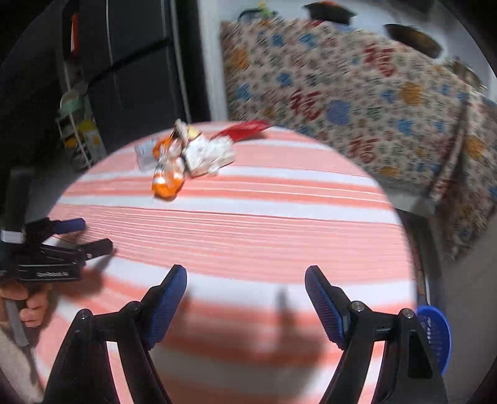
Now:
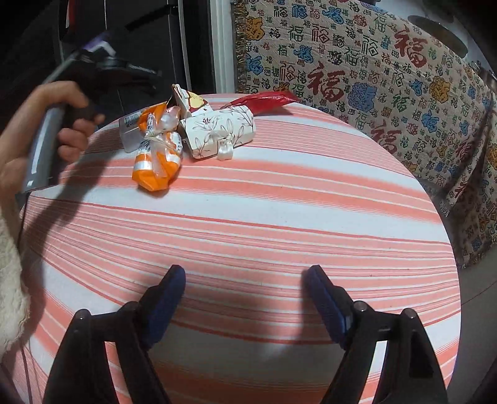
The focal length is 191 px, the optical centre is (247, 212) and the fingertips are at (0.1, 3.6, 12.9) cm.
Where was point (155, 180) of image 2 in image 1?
[167, 189]
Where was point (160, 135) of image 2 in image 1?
[169, 160]
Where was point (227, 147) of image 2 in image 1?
[214, 167]
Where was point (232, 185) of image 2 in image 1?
[220, 193]
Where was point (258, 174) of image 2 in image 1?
[239, 185]
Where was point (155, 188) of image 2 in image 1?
[167, 194]
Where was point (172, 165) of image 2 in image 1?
[178, 180]
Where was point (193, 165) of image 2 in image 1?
[192, 180]
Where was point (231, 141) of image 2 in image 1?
[218, 163]
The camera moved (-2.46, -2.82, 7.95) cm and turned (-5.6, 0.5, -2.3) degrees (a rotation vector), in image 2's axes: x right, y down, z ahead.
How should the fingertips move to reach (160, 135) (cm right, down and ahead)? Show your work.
Match in image 1: (169, 160)
Lens distortion: too large to triangulate
Depth by eye ≈ 15.1 cm
Right of the camera ≈ -7.9 cm
Down from the camera ≈ -7.1 cm
Offset = (right, down, depth) - fingertips = (-7.9, -7.1, 15.1) - (0.1, 3.6, 12.9) = (-8.0, -10.7, 2.2) cm
Would the fingertips close on that exact spot? no
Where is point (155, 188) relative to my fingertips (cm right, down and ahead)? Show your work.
Match in image 1: (167, 194)
Lens distortion: small
With the camera's turn undone = (167, 194) rotated by (5.6, -0.5, 2.3) degrees = (165, 172)
Shift in y = 172 - 188 = -16 px
Pixels from centre = 172 - 212 = -40 px
Depth = (focal length * move down - pixels from centre * move ahead) / shift = (191 * (-2.82) - (-40) * 7.95) / (-16) = (-538.62 - (-318)) / (-16) = -220.62 / (-16) = 13.8 cm
Right of the camera ≈ -7.2 cm
Down from the camera ≈ -2.0 cm
Offset = (right, down, depth) - fingertips = (-7.2, -2.0, 13.8) - (0.1, 3.6, 12.9) = (-7.3, -5.6, 0.9) cm
Would the fingertips close on that exact spot? no
